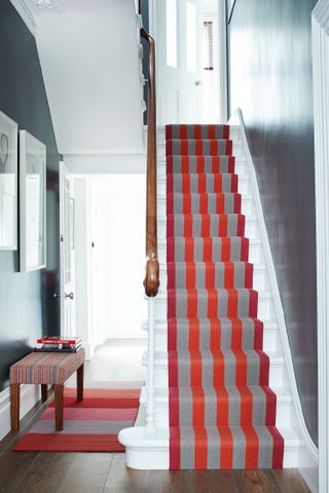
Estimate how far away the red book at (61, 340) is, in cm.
384.8
